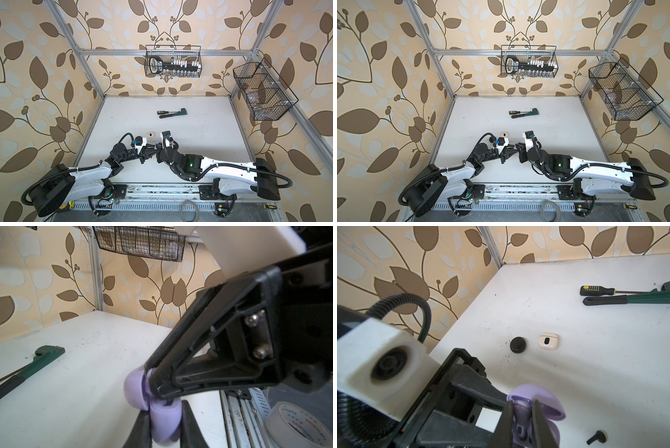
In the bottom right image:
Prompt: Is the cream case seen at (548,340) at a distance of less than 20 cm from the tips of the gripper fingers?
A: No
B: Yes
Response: A

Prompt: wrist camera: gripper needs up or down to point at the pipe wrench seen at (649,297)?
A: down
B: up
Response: B

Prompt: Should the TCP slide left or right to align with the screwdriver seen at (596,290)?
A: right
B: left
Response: A

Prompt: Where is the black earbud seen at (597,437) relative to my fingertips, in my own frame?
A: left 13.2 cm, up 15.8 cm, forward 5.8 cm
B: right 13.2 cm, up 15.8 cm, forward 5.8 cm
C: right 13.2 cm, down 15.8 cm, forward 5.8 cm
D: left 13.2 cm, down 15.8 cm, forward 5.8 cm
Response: C

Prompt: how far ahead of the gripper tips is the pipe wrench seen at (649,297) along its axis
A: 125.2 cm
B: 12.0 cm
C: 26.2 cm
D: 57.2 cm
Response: C

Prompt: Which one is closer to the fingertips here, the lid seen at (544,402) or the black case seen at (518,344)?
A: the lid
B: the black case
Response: A

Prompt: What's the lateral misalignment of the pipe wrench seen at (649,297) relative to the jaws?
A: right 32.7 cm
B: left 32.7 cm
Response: A

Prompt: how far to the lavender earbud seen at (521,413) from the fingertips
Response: 0.4 cm.

